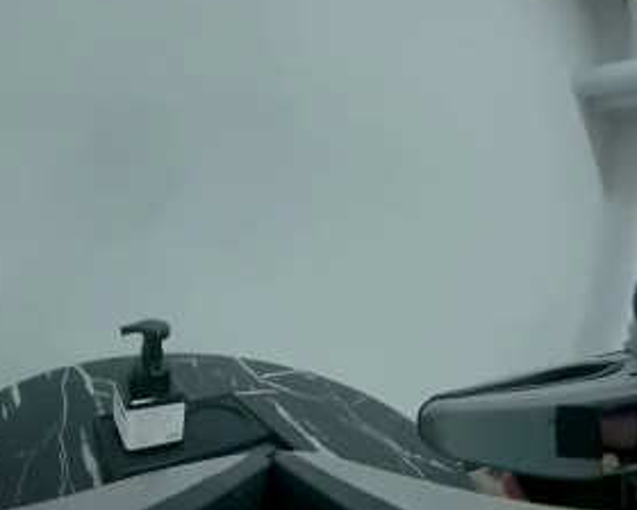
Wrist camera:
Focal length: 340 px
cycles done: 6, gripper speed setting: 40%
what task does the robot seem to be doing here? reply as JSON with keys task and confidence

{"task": "approaching or handling a pump dispenser on a counter", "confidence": "low"}

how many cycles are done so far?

6 cycles are done so far.

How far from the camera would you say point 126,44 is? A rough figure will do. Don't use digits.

sixty-eight centimetres

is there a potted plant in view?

No, no plant in view.

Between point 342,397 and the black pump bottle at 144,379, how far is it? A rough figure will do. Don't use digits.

forty-eight centimetres

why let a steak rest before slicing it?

Resting lets the juices redistribute so fewer run out when you cut it.

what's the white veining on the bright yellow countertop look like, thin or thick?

Countertop's black, not yellow; veins are mostly thin.

